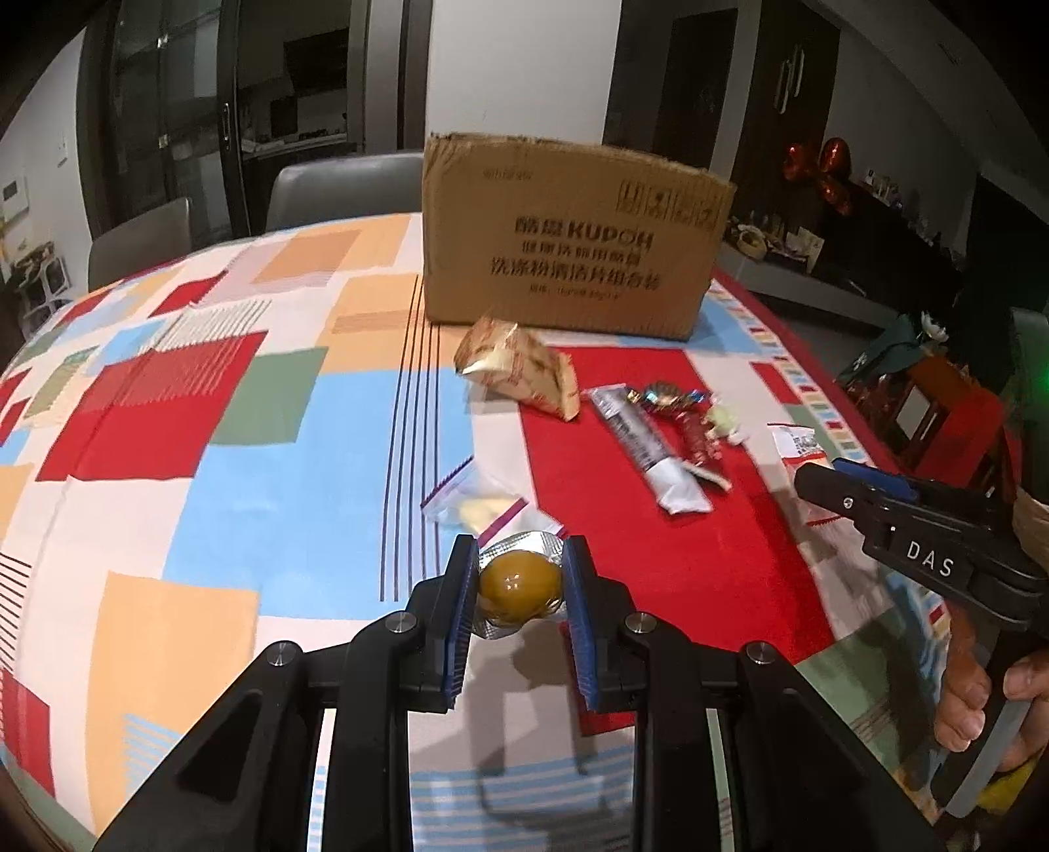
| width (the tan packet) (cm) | 4.8 |
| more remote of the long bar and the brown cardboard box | brown cardboard box |
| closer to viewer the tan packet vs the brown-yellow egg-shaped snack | brown-yellow egg-shaped snack |
